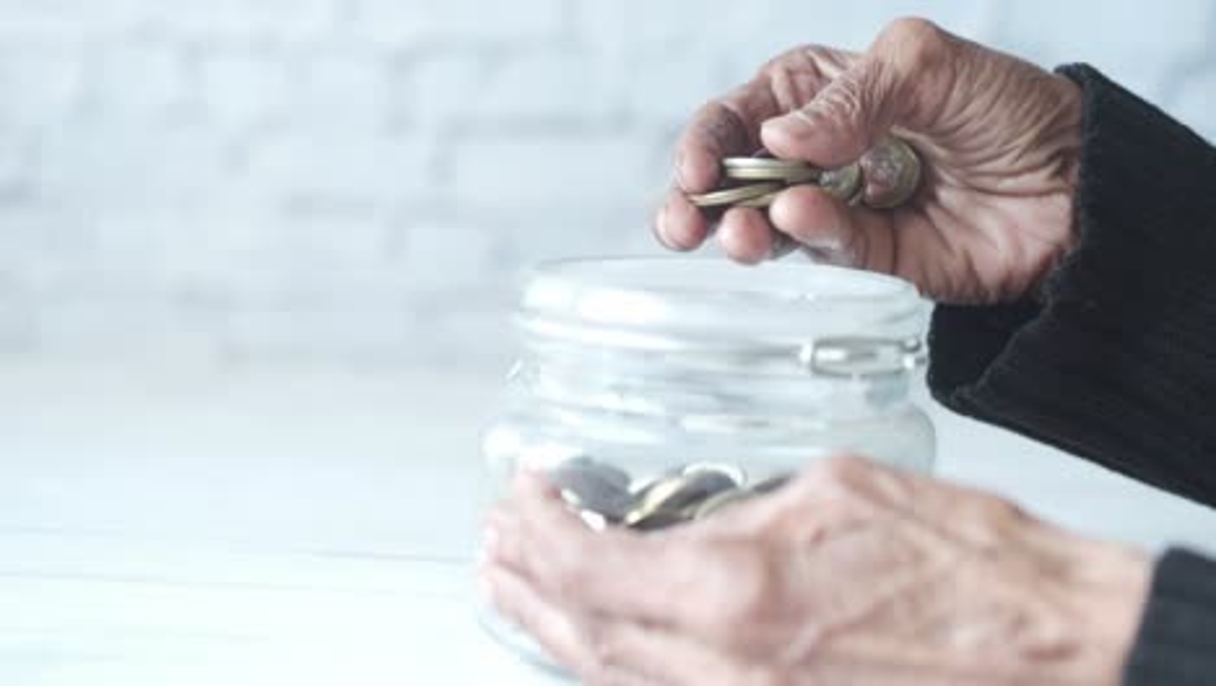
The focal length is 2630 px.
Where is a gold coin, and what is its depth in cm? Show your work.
Location: (731, 196)
Edges: (689, 201), (780, 185)
Apparent size = sqrt((780 - 689)^2 + (201 - 185)^2) = 92 px
Real size ≈ 2.5 cm
Depth = focal length * real size / apparent size = 2630 * 2.5 / 92 = 71.5 cm
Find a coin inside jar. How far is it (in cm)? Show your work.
Location: (593, 487)
Edges: (552, 469), (630, 505)
Apparent size = sqrt((630 - 552)^2 + (505 - 469)^2) = 86 px
Real size ≈ 2.0 cm
Depth = focal length * real size / apparent size = 2630 * 2.0 / 86 = 61.2 cm
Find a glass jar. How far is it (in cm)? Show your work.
Location: (702, 383)
Edges: (489, 430), (921, 346)
Apparent size = sqrt((921 - 489)^2 + (430 - 346)^2) = 440 px
Real size ≈ 10.3 cm
Depth = focal length * real size / apparent size = 2630 * 10.3 / 440 = 61.6 cm
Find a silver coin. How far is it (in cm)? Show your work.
Location: (679, 492)
Edges: (624, 515), (731, 474)
Apparent size = sqrt((731 - 624)^2 + (515 - 474)^2) = 115 px
Real size ≈ 2.6 cm
Depth = focal length * real size / apparent size = 2630 * 2.6 / 115 = 59.5 cm
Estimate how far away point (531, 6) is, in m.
1.04
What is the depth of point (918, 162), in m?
0.78
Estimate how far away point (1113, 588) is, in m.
0.52
